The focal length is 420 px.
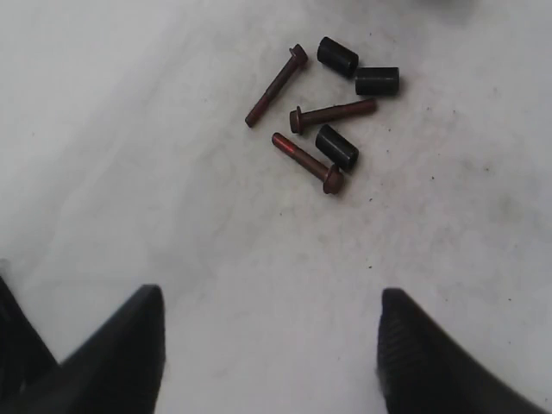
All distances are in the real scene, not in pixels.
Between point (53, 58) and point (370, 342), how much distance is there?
17.12 inches

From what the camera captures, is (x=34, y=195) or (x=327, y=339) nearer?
(x=327, y=339)

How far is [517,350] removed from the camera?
27.2cm

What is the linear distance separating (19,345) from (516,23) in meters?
0.482

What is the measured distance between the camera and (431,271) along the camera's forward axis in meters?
0.299

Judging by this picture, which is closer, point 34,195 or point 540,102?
point 540,102

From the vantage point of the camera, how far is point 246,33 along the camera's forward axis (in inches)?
15.83

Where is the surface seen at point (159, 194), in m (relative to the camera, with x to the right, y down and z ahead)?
(-0.104, 0.005, 0.389)

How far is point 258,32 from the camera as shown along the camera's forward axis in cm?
39.8

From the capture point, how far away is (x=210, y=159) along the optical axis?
1.247ft

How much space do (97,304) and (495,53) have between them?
378 mm

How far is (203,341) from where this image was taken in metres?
0.340

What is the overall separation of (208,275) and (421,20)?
0.870 ft

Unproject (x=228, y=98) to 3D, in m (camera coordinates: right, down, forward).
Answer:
(-0.043, -0.081, 0.390)

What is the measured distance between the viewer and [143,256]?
37.8 cm

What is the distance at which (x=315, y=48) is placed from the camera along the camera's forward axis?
14.67 inches

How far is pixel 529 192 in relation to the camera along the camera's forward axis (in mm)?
292

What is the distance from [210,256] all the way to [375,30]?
229 mm

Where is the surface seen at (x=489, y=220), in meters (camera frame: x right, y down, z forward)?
(0.143, 0.021, 0.295)

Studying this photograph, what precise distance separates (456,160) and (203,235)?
0.205 m

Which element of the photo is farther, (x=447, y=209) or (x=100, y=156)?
(x=100, y=156)
